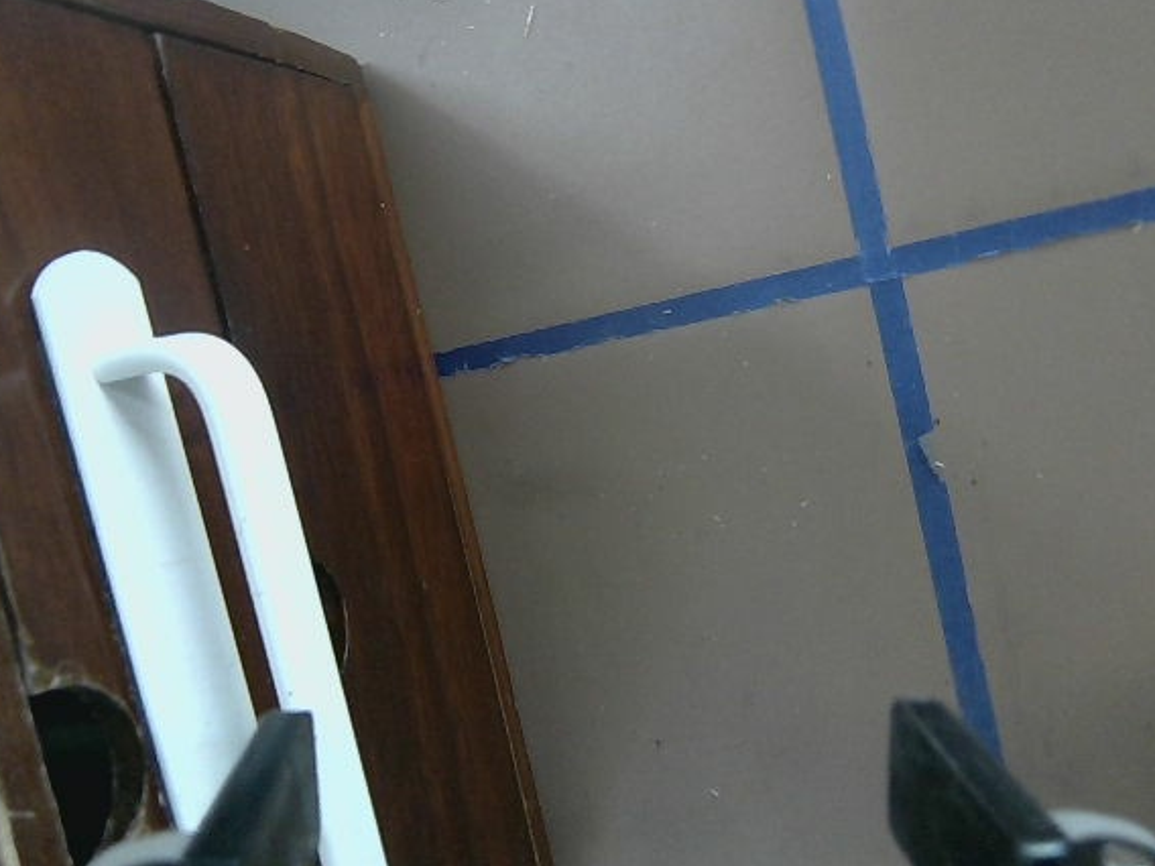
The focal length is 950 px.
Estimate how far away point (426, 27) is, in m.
0.33
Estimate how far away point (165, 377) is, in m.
0.21
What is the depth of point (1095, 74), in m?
0.27
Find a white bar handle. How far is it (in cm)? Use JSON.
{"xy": [108, 360], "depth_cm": 18.9}
